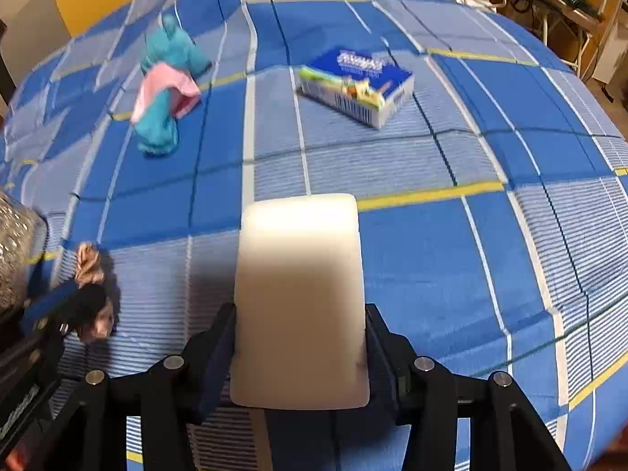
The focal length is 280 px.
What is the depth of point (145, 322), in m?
0.154
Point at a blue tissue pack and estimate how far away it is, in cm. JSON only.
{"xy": [366, 88], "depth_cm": 16.6}
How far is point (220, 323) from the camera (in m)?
0.101
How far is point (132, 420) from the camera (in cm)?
12.6
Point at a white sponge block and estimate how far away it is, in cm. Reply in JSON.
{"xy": [299, 278], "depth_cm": 11.7}
